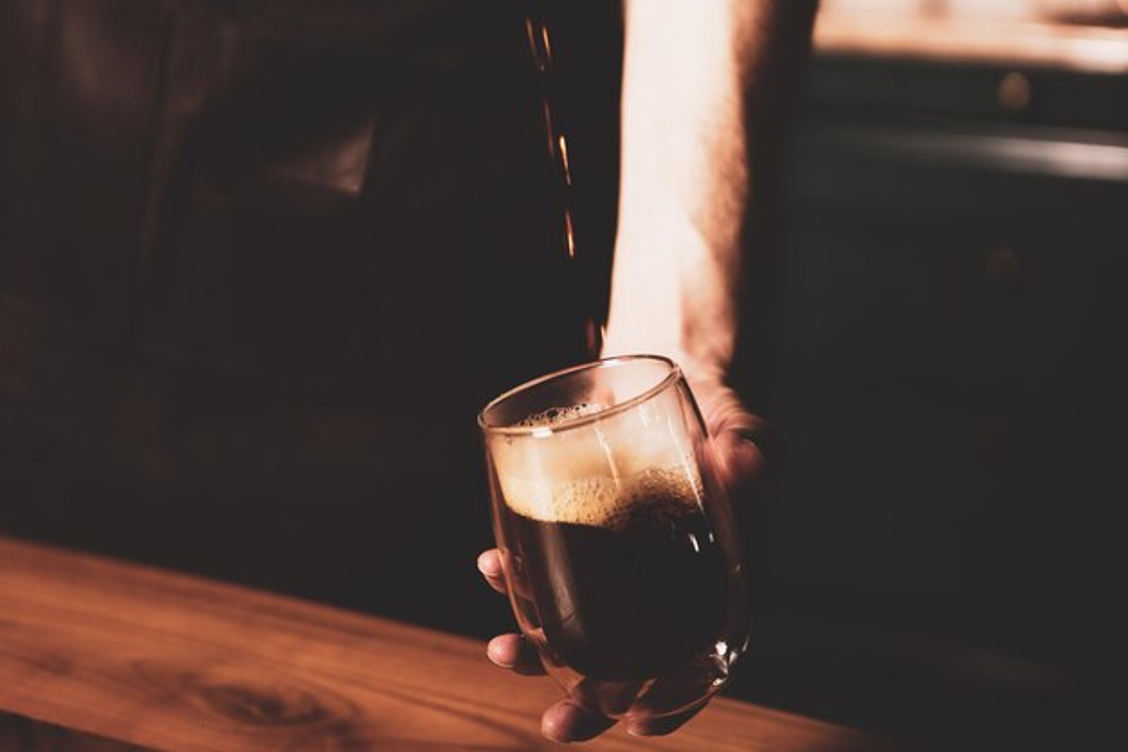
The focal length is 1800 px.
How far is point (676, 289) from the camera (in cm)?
83.8
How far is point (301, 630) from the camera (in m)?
0.74
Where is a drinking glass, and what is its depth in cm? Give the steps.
Pixel: (618, 536)
Opposite edges: (572, 370), (665, 713)
Apparent size = sqrt((665 - 572)**2 + (713 - 370)**2) = 355 px
Real size ~ 11.7 cm
Distance from the camera = focal length * real size / apparent size = 1800 * 11.7 / 355 = 59.3 cm
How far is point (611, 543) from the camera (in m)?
0.58
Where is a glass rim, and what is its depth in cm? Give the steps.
Pixel: (579, 419)
Opposite edges: (478, 424), (680, 368)
Apparent size = sqrt((680 - 478)**2 + (424 - 368)**2) = 210 px
Real size ~ 7.1 cm
Distance from the camera = focal length * real size / apparent size = 1800 * 7.1 / 210 = 60.9 cm
